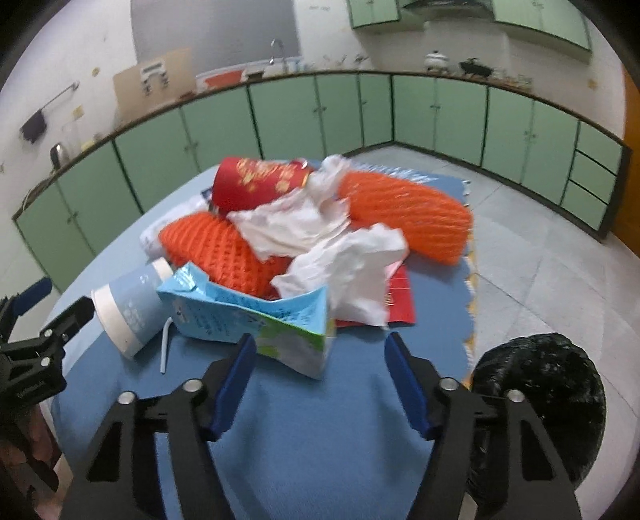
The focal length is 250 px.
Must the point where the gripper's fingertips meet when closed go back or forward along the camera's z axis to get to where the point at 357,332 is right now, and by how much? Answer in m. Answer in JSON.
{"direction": "forward", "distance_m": 0.039}

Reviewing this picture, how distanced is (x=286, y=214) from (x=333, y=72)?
187.7 cm

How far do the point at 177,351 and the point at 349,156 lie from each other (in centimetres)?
210.3

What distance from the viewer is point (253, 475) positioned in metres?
0.102

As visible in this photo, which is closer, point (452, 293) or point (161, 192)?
point (452, 293)

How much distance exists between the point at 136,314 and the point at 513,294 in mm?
1079

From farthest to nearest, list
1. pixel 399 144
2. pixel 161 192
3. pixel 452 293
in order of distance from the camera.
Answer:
pixel 399 144
pixel 161 192
pixel 452 293

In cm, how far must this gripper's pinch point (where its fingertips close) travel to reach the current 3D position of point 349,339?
4.2

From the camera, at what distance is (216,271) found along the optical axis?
0.164 meters

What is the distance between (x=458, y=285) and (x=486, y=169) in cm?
195.0

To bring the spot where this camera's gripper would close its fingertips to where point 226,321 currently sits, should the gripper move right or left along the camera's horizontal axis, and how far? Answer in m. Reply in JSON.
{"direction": "left", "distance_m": 0.060}

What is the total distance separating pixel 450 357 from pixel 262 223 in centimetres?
16.6

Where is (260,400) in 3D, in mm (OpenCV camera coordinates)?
(-38, 81, 138)

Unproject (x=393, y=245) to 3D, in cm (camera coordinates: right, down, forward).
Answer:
(4.5, -1.7, 14.8)

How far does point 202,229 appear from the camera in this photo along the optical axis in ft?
0.633

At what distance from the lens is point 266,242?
170 mm

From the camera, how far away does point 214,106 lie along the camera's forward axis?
44.34 inches

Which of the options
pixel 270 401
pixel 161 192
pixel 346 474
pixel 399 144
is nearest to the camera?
pixel 346 474

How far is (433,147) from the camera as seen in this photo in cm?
180.7

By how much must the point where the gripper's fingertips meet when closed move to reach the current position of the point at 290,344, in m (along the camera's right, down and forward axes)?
(-0.018, 0.004, 0.003)

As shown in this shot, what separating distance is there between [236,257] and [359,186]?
121 mm

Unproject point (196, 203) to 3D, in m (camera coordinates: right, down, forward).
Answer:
(-0.157, -0.088, 0.273)

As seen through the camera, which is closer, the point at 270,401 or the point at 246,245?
the point at 270,401

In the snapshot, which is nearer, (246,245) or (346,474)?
(346,474)

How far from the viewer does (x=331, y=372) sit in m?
0.149

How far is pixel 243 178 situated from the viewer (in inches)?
7.86

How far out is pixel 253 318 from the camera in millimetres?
130
